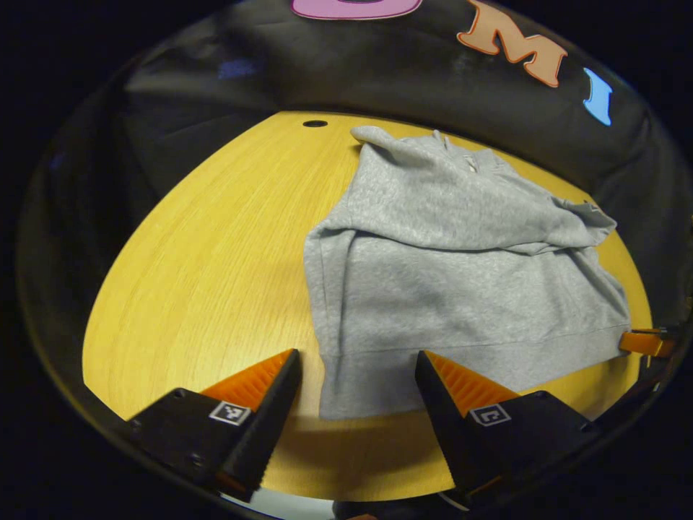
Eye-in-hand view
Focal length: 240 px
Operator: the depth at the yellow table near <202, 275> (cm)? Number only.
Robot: 17.1
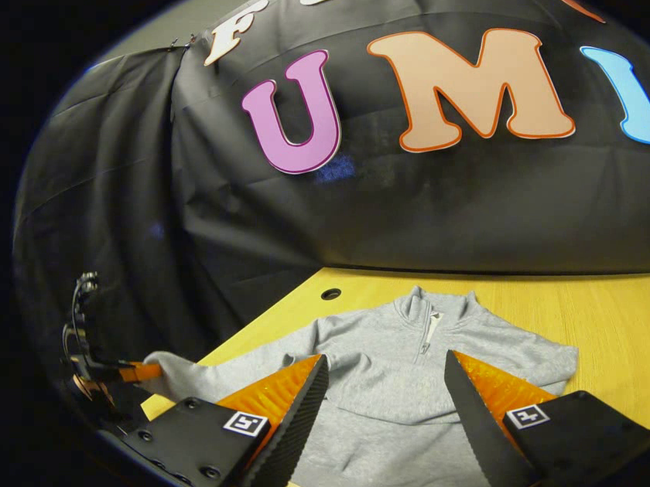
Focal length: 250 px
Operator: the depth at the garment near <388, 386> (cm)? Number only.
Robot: 28.4
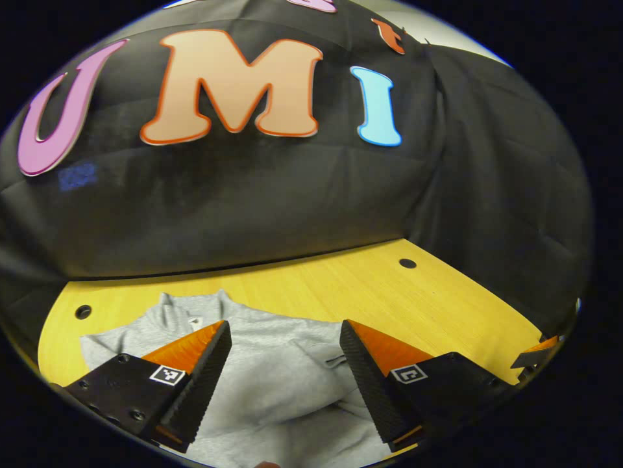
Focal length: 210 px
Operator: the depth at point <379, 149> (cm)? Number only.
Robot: 47.4
